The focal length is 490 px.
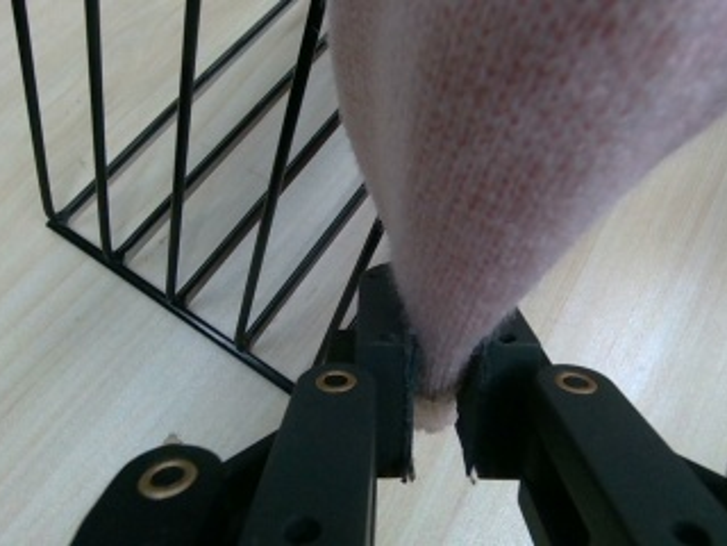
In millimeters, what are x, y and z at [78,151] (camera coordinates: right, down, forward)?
(-127, -54, 224)

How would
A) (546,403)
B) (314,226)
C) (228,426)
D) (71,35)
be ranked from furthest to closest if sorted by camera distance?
(71,35) → (314,226) → (228,426) → (546,403)

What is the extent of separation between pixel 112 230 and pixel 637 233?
0.763 ft

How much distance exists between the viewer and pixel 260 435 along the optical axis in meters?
0.184

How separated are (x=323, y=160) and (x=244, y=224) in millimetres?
48

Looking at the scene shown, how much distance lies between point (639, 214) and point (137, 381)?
0.751 ft

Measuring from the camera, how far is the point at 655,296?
0.698 feet

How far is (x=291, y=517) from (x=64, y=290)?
18.8 cm

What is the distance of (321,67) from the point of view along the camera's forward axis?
0.811ft

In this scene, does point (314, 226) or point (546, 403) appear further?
point (314, 226)

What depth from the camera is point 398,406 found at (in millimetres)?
80

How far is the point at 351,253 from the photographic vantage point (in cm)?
21.2

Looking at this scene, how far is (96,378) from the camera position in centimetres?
18.8

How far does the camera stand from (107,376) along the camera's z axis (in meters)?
0.189

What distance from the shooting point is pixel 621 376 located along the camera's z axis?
0.654 feet

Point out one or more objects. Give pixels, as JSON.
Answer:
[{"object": "knit", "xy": [514, 171]}]

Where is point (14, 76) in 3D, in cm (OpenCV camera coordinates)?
(-16.4, -9.2, 23.7)

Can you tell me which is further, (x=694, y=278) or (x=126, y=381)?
(x=694, y=278)
